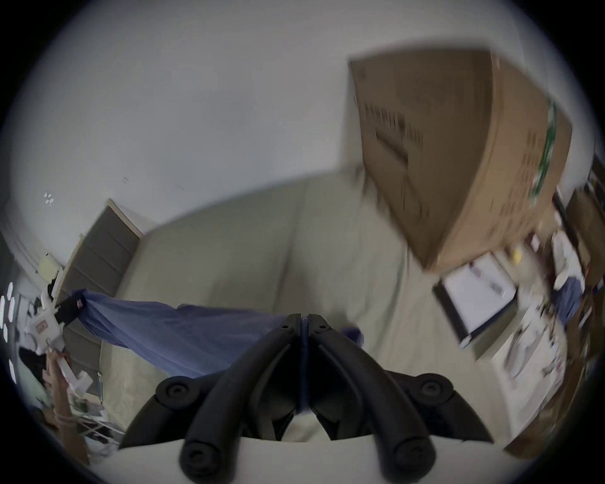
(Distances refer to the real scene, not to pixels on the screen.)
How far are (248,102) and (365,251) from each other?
684 mm

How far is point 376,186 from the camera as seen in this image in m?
0.58

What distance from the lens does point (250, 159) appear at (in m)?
0.73

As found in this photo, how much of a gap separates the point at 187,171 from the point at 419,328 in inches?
41.31

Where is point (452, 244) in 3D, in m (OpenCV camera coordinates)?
(0.331, 0.004, 0.306)

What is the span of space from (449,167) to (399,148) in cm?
20.2

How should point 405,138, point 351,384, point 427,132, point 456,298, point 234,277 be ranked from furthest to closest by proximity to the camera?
point 234,277 > point 405,138 > point 456,298 > point 427,132 > point 351,384

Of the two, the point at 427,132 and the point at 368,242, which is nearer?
the point at 427,132

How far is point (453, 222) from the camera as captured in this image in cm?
25.7

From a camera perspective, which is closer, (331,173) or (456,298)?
(456,298)

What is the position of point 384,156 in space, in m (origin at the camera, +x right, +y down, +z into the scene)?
(0.270, -0.284, 0.508)

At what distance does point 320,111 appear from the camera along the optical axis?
0.59 metres

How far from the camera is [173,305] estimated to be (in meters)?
0.46

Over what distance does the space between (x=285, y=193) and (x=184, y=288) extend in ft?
1.63

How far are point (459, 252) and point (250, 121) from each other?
834 millimetres

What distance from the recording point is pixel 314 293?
0.39 m

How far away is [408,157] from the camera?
0.36 metres

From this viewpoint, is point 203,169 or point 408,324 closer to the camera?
point 408,324

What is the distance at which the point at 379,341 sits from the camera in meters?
0.29

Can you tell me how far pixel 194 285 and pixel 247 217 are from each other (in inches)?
11.87

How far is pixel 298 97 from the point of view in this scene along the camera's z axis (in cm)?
54.4

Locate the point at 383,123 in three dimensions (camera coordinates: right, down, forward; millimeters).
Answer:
(243, -358, 428)

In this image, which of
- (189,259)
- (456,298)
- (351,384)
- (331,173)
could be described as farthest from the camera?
(331,173)
